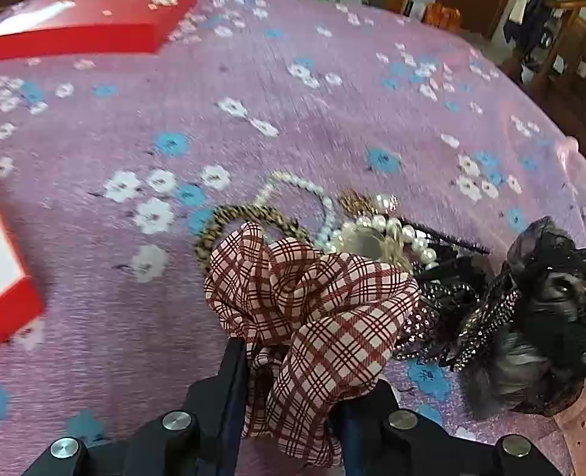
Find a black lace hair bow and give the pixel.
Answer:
[551,270]

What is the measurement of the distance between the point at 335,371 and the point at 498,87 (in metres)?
0.579

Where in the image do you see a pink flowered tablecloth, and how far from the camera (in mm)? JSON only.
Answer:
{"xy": [293, 98], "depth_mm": 320}

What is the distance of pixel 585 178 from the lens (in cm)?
36.4

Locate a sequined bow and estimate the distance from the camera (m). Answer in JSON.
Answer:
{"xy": [477, 319], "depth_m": 0.148}

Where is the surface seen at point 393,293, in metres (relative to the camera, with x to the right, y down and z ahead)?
(0.027, 0.015, 0.096)

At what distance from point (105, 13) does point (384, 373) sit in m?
0.442

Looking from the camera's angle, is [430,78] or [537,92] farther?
[537,92]

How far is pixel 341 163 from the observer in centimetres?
26.8

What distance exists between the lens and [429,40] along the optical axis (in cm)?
56.2

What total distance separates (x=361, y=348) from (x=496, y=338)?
0.328 feet

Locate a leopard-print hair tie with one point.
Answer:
[231,219]

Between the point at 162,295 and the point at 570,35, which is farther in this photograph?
the point at 570,35

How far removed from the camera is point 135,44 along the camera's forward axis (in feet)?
1.090

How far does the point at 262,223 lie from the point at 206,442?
0.145 meters

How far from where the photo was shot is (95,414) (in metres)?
0.129

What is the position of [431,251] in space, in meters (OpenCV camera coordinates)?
(0.079, 0.007, 0.206)

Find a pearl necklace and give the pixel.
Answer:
(327,203)

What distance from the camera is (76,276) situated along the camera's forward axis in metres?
0.168

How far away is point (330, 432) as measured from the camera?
0.089 meters

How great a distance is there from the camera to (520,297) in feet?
0.472

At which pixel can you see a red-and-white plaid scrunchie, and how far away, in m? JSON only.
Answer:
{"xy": [324, 306], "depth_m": 0.100}

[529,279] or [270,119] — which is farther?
[270,119]
